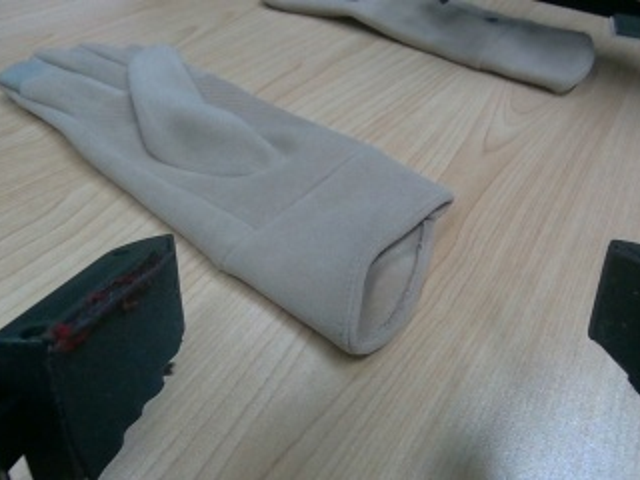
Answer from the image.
In terms of distance to the camera, between point (221, 175) and point (507, 111) the larger belongs to point (507, 111).
Point (441, 57) has a depth from the camera of 0.282 m.
Point (13, 313) sits 0.146 m from the camera.
The depth at point (177, 221) is 0.175 m.
Of point (147, 147) and point (97, 385), nearest the camera position is point (97, 385).
In the real scene, point (97, 385) and point (177, 221) are separated by 0.115 m, point to point.
